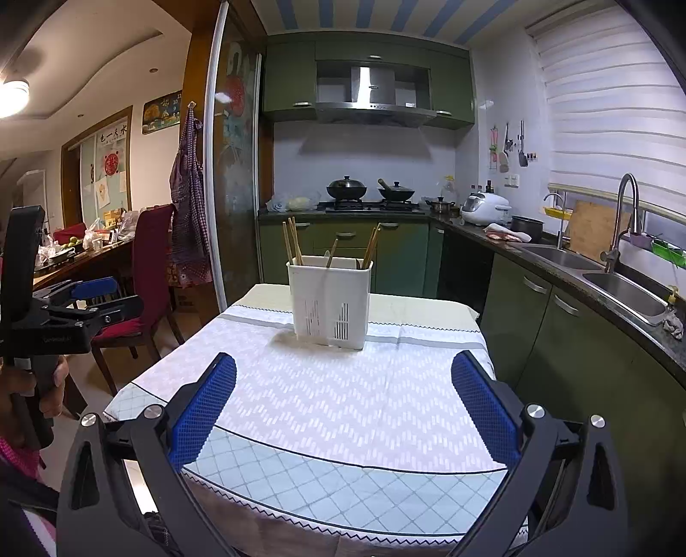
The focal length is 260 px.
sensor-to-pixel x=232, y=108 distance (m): 1.19
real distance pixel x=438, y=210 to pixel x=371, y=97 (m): 1.08
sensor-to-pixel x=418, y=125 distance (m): 1.96
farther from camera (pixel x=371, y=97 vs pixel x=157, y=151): pixel x=157, y=151
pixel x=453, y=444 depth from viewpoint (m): 0.27
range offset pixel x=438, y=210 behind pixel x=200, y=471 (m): 1.79
